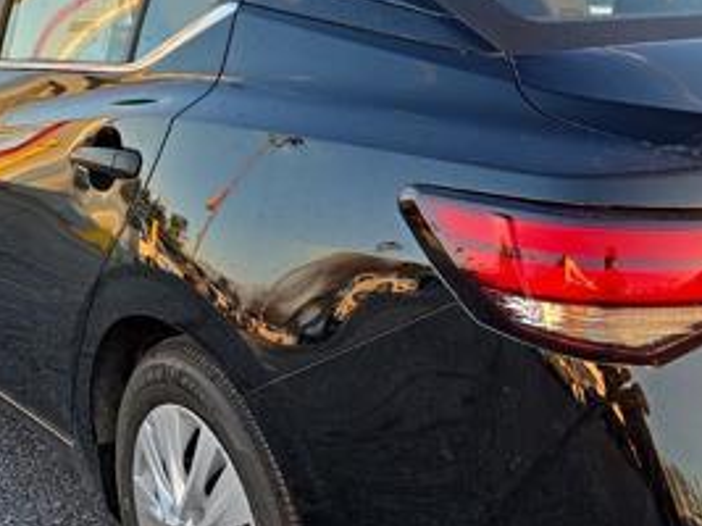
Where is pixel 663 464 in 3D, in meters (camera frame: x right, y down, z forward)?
(0.41, 0.26, 1.57)

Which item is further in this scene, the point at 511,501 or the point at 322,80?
the point at 322,80

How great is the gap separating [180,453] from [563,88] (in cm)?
107

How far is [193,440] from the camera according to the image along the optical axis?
7.69 ft

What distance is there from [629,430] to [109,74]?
4.74ft

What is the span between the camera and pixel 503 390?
1674 millimetres

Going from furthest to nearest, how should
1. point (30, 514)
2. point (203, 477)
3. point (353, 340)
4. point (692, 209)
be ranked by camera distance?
point (30, 514) > point (203, 477) > point (353, 340) > point (692, 209)

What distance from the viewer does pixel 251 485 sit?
84.6 inches

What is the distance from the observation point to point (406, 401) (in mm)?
1808

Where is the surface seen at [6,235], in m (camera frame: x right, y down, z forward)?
(-0.78, -0.06, 2.91)

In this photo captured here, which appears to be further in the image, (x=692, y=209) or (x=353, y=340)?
(x=353, y=340)

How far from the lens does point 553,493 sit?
1.66 m

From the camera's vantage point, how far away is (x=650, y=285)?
5.14 feet

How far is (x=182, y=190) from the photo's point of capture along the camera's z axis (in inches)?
87.9

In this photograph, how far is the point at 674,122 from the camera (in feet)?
5.46

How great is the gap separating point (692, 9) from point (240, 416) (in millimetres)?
1118

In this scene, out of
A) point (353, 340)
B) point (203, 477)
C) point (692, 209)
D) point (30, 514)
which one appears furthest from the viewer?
point (30, 514)

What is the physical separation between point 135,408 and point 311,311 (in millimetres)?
693

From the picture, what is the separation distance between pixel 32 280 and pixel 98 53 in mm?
533

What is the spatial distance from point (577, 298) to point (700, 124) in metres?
0.30

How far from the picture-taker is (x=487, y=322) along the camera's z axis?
1665mm

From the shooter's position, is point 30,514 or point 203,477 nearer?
point 203,477

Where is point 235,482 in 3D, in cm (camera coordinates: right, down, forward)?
(-21, 40, 223)
